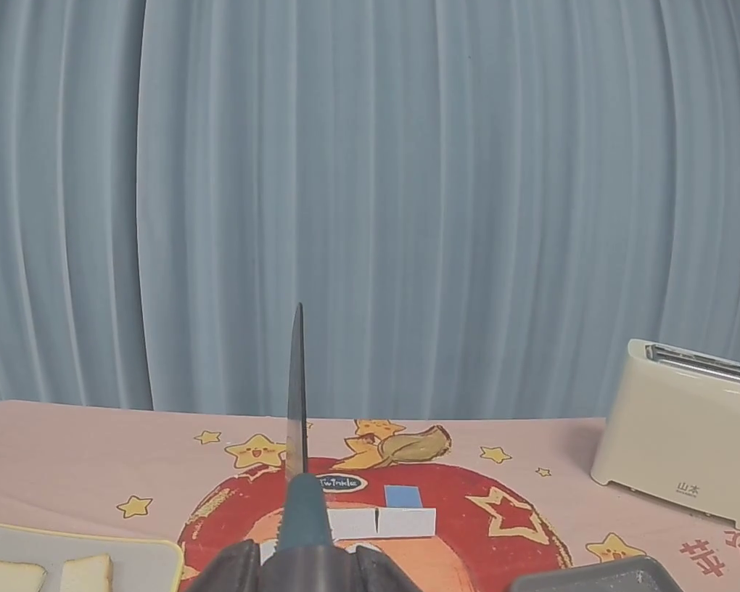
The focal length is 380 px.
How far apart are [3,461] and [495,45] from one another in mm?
1335

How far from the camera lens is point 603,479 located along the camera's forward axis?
393 millimetres

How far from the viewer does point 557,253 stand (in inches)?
40.20

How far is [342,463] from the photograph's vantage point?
0.43m

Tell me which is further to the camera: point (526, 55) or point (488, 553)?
point (526, 55)

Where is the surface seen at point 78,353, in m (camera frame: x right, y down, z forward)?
(-0.883, 0.152, 0.931)

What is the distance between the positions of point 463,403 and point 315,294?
1.745 ft

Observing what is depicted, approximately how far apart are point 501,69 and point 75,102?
116.9 cm

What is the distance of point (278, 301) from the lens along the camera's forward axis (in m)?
1.00

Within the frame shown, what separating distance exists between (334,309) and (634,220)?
0.91 metres

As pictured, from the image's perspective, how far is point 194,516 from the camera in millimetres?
301

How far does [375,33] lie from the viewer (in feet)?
2.95

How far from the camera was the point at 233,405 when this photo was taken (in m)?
1.02

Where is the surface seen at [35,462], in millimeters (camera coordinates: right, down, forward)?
(-419, 200, 329)

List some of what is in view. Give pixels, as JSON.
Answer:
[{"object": "blade", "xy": [294, 396]}]

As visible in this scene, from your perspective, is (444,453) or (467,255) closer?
(444,453)

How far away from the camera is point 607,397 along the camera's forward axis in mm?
1089

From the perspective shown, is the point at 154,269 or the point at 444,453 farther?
the point at 154,269
